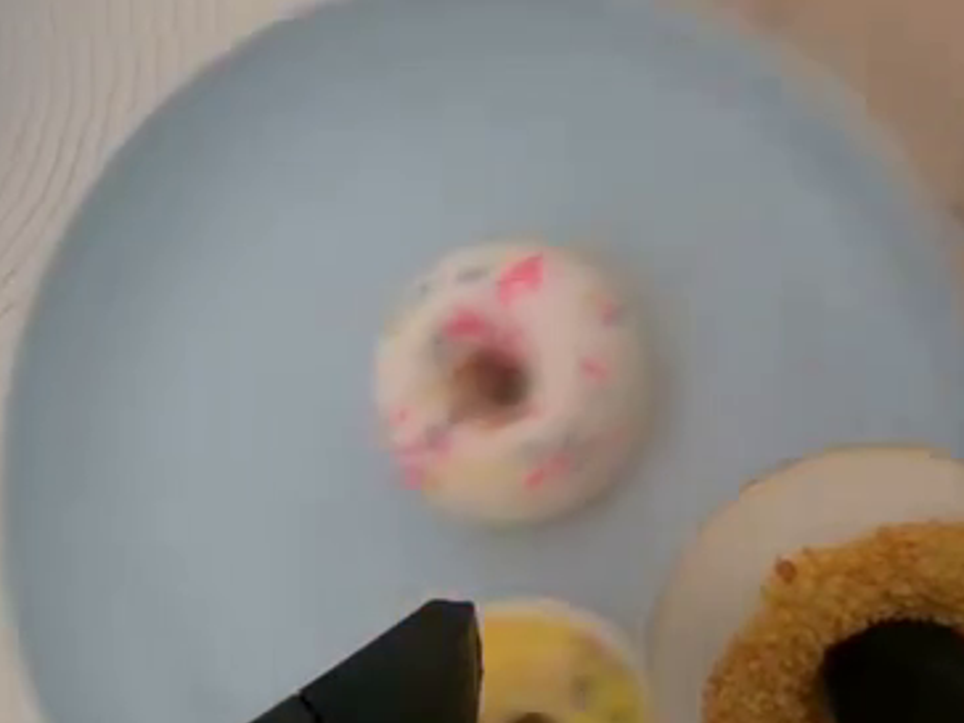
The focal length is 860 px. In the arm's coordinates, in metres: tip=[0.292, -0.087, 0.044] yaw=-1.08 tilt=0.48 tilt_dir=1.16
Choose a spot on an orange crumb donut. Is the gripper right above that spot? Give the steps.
Orange crumb donut: pixel (782, 676)
Going straight down, the gripper lands at: (653, 620)
Offset right in the image ≈ 0.016 m
Offset up in the image ≈ -0.005 m
Image right, in the arm's axes = (cos(yaw), sin(yaw)) = (cos(-1.08), sin(-1.08)) = (0.471, -0.882)
Image up, in the arm's axes = (-sin(yaw), cos(yaw)) = (0.882, 0.471)
Move = offset right × image right + offset up × image up = 0.016 × (0.471, -0.882) + (-0.005) × (0.882, 0.471) = (0.003, -0.016) m
New position = tip + move = (0.292, -0.087) + (0.003, -0.016) = (0.295, -0.103) m
Length of the move = √(0.003² + (-0.016)²) = 0.016 m
Lined up (within 0.02 m)? 0.016 < 0.02, so yes
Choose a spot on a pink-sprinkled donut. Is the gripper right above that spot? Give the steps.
Pink-sprinkled donut: pixel (491, 382)
Going straight down, the gripper lands at: (653, 620)
Offset right in the image ≈ -0.036 m
Offset up in the image ≈ 0.035 m
Image right, in the arm's axes = (cos(yaw), sin(yaw)) = (cos(-1.08), sin(-1.08)) = (0.471, -0.882)
Image up, in the arm's axes = (-sin(yaw), cos(yaw)) = (0.882, 0.471)
Move = offset right × image right + offset up × image up = -0.036 × (0.471, -0.882) + 0.035 × (0.882, 0.471) = (0.014, 0.048) m
New position = tip + move = (0.292, -0.087) + (0.014, 0.048) = (0.306, -0.039) m
Length of the move = √(0.014² + 0.048²) = 0.050 m
Lined up (within 0.02 m)? 0.050 ≥ 0.02, so no
